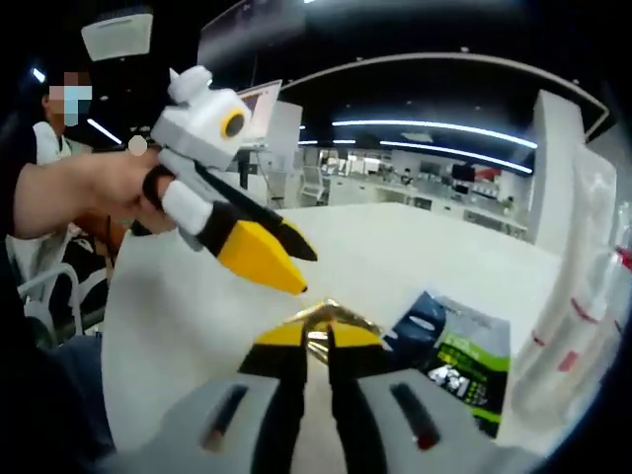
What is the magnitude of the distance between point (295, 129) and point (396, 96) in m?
2.437

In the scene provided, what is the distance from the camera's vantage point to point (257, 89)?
0.595 meters

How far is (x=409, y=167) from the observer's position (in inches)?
191.40

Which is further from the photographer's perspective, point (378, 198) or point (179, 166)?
point (378, 198)

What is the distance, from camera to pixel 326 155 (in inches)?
199.66

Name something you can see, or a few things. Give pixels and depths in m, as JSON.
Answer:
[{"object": "gold sachet", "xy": [322, 314], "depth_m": 0.178}, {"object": "dark sachet", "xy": [456, 351], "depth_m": 0.116}]

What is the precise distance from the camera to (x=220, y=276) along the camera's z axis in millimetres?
222

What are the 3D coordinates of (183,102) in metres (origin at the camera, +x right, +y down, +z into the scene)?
(-0.103, -0.103, 0.112)

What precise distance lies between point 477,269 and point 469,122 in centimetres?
455.3

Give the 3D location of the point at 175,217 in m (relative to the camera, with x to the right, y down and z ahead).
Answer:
(-0.078, -0.009, 0.097)

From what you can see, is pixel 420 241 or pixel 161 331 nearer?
pixel 161 331

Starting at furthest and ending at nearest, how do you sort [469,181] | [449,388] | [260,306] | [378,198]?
[469,181]
[378,198]
[260,306]
[449,388]

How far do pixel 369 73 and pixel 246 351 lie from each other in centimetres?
384.8

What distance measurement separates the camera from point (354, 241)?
384 mm

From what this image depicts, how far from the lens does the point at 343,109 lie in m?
4.368

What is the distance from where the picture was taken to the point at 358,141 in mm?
5044

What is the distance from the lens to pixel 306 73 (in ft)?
9.540

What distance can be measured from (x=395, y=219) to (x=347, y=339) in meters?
0.595
